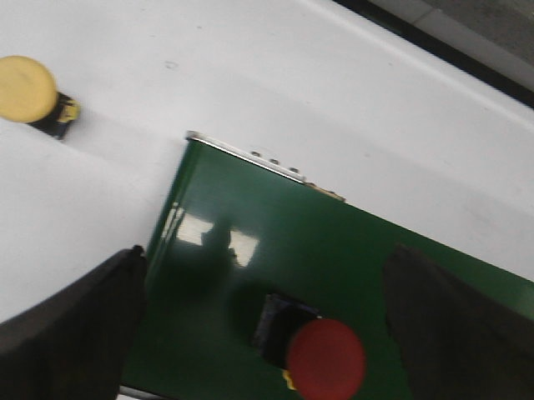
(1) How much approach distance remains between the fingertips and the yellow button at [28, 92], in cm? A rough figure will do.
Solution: 14
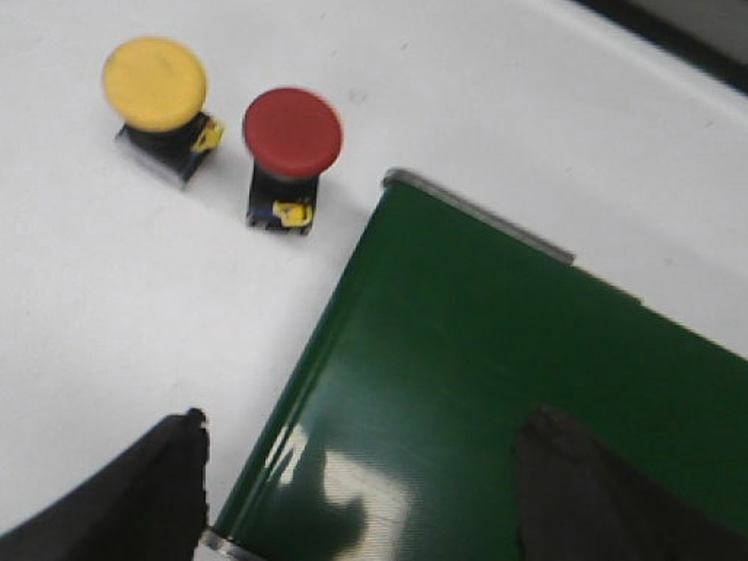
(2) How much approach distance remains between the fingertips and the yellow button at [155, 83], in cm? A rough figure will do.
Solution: 19
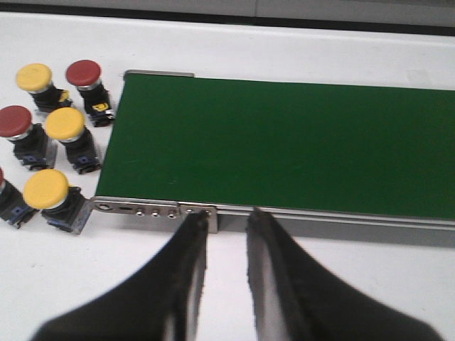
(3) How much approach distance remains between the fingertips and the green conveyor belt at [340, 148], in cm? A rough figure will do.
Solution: 23
